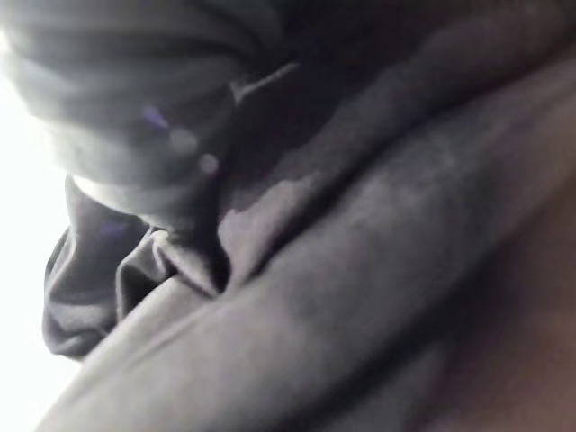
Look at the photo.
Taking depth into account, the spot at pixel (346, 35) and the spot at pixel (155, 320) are 8.2cm apart.
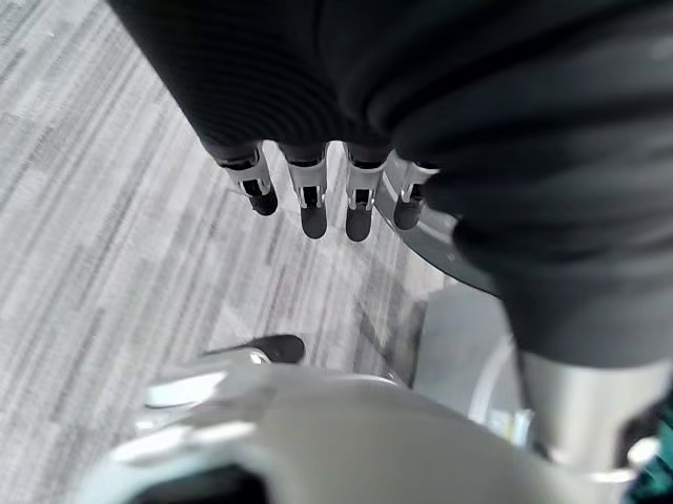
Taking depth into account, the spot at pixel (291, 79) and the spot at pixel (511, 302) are 7.6cm apart.
